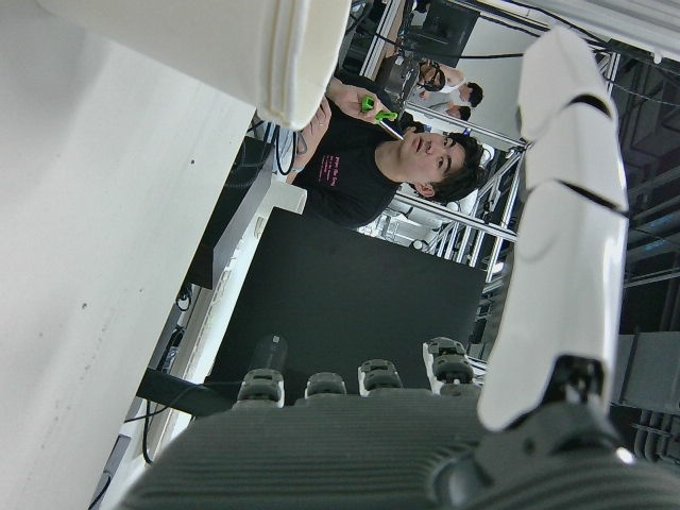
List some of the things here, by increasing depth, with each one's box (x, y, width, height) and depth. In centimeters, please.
- white paper cup: [38, 0, 313, 130], 17.2 cm
- black panel: [209, 210, 275, 192], 66.6 cm

